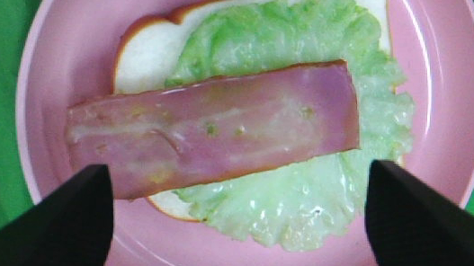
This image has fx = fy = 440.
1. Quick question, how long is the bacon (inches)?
Around 4.9 inches.
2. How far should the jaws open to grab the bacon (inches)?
Around 1.7 inches.
